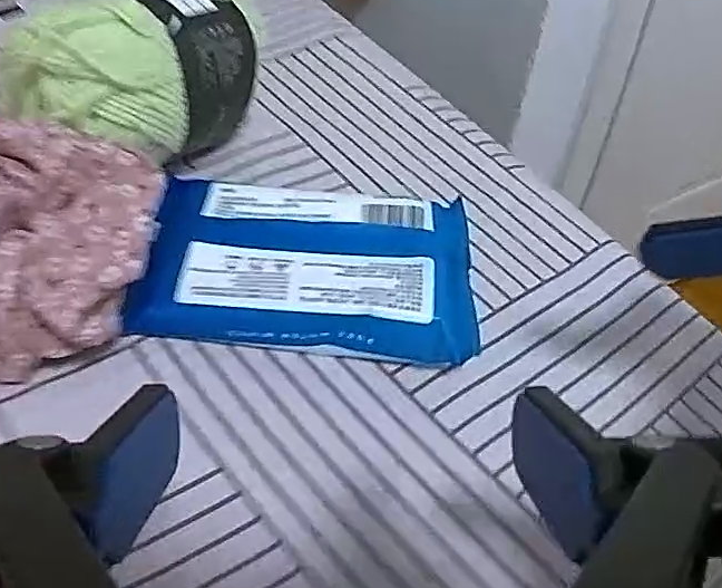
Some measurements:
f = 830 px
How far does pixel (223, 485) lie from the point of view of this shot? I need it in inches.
It's about 10.5in away.
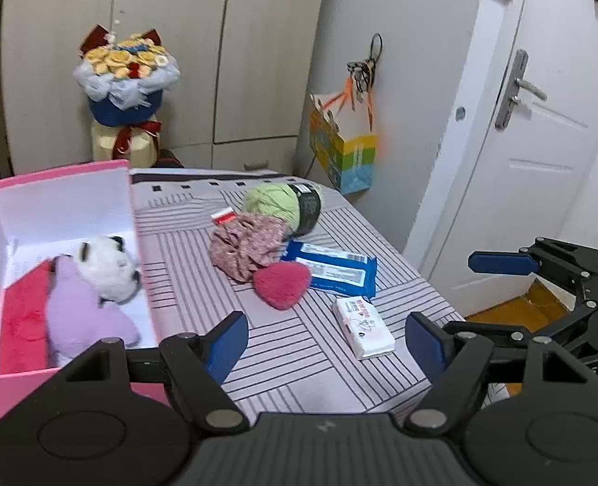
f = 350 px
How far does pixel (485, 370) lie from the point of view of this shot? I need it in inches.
It's about 3.2in away.
